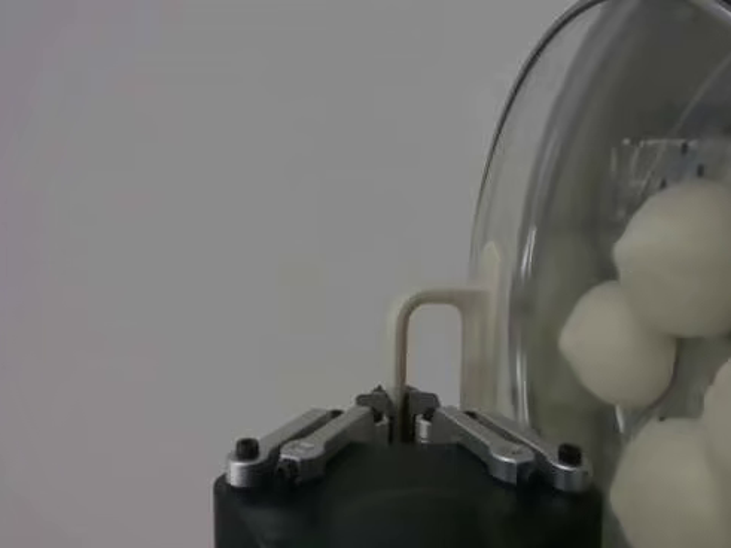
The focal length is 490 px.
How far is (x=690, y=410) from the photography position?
0.818ft

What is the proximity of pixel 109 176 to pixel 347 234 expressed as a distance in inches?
9.60

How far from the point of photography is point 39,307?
50.4 centimetres

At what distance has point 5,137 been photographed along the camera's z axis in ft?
1.583

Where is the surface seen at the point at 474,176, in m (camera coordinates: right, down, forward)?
(0.110, -0.098, 0.492)

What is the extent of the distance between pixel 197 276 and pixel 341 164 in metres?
0.186

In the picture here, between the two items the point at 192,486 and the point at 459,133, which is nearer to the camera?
the point at 459,133

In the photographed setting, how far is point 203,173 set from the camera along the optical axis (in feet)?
1.606

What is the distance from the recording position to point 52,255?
0.498 meters

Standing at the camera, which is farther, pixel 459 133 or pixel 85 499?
pixel 85 499

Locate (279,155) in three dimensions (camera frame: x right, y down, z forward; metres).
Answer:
(-0.086, -0.118, 0.491)

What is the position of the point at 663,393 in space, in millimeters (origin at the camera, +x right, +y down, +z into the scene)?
(163, 65, 262)

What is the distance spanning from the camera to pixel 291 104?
0.485 m

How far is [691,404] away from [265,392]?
386 mm

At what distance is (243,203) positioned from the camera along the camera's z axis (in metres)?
0.495

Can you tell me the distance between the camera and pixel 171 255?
0.501 m

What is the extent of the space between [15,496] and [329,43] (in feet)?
1.875

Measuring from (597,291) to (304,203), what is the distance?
0.298 meters

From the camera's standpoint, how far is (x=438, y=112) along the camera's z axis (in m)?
0.485

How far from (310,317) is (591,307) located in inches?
11.52

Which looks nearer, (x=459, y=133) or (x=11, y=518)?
(x=459, y=133)
